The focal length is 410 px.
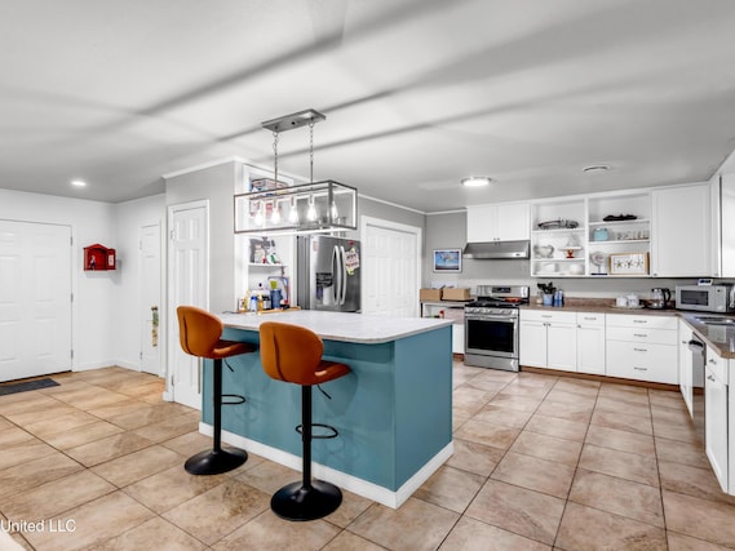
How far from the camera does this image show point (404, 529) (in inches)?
85.2

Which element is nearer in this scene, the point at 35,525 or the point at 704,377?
the point at 35,525

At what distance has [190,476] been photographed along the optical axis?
2.76 m

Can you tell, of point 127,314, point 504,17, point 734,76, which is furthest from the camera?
point 127,314

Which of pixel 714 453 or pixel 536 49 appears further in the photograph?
pixel 714 453

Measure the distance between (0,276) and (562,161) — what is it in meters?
6.61

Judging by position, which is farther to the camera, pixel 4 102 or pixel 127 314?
pixel 127 314

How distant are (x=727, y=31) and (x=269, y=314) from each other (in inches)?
136

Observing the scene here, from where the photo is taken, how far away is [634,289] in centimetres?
538

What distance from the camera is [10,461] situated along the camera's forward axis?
3.02 m

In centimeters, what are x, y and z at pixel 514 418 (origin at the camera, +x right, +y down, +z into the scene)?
(138, 134, 377)

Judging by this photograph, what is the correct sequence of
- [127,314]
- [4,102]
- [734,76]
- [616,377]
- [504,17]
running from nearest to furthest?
[504,17], [734,76], [4,102], [616,377], [127,314]

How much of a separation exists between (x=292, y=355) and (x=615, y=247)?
16.4 feet

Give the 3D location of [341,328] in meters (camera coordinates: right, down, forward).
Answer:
(-0.16, 0.34, 2.61)

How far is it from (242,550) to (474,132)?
3.03m

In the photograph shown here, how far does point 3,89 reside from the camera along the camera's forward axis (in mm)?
2433

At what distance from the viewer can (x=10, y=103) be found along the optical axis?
2.63m

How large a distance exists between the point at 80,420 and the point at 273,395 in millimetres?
2209

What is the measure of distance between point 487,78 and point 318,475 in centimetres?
267

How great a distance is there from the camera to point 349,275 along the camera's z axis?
5080 millimetres

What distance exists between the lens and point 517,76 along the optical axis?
7.37 feet

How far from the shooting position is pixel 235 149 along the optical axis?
353 cm

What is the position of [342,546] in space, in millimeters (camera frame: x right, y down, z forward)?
(-120, 1350, 2033)
